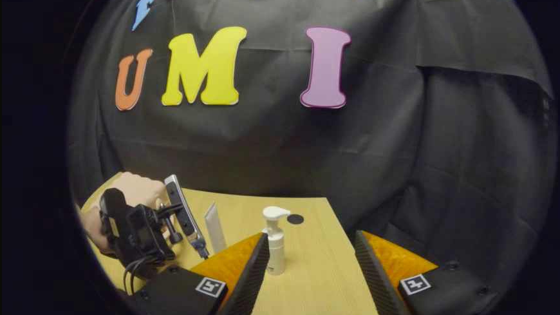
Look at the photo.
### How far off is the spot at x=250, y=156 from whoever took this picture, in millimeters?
800 millimeters

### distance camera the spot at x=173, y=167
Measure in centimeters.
82.0 centimeters

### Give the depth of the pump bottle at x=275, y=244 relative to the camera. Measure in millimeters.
393 millimeters

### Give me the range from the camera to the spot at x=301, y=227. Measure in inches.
25.3 inches

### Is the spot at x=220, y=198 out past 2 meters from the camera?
nope

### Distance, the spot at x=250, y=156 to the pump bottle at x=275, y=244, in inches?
18.3 inches

